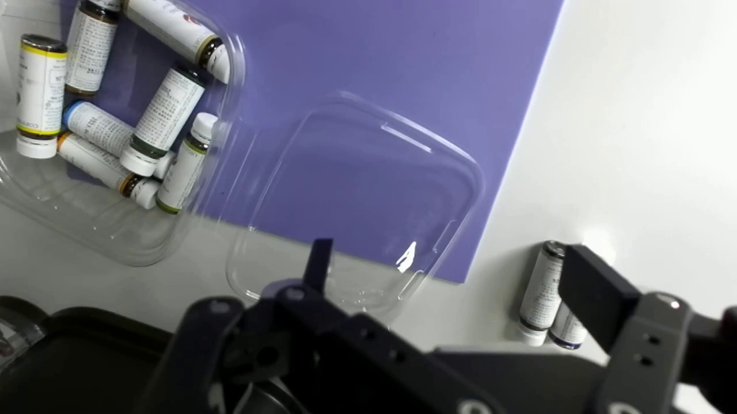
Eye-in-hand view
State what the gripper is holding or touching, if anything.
The gripper doesn't appear to be holding anything, though its right finger is close to two small labelled bottles.
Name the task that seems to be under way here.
Sorting small bottles into a container
What's nearer the camera in this picture, the point at (181, 265) or the point at (69, 138)?
point at (69, 138)
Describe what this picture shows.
Several small labelled bottles lie in a clear plastic container on the left and two more sit on a white surface at the right, with a purple sheet, a clear plastic lid or tray, and black gripper parts also in view.
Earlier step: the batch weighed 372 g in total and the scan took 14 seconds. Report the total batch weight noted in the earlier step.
The batch weighed 372 g in total.
